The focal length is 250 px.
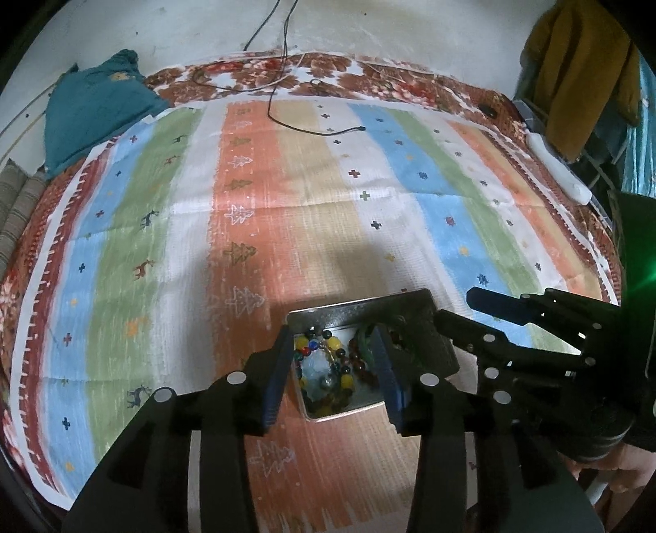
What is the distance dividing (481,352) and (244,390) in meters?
0.11

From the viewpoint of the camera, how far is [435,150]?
51.2 cm

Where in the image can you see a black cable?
(301, 130)

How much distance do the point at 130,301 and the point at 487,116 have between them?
123.5cm

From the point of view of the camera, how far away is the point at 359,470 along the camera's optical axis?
179mm

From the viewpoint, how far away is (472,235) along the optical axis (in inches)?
14.85

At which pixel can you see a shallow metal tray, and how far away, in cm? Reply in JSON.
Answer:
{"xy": [357, 306], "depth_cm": 22.3}

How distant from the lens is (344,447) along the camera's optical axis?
7.60 inches

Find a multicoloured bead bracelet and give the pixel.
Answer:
(324, 369)

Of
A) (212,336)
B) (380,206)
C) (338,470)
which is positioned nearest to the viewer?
(338,470)

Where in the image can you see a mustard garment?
[582, 66]

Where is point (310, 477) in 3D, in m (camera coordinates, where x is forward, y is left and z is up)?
(0.170, 0.020, -0.186)

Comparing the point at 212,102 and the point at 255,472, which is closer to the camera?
the point at 255,472

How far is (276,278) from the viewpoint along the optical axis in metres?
0.28

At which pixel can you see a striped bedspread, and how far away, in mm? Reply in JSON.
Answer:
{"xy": [328, 197], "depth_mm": 363}

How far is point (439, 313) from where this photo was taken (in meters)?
0.15

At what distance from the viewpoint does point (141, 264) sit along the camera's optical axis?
25.6 cm

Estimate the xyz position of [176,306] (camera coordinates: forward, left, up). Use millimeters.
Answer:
(237, 170, -39)

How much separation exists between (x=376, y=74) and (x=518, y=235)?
71.6 centimetres

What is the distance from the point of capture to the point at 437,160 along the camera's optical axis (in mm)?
483

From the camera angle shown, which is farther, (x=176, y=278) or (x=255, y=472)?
(x=176, y=278)

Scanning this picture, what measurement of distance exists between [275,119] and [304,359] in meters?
0.49
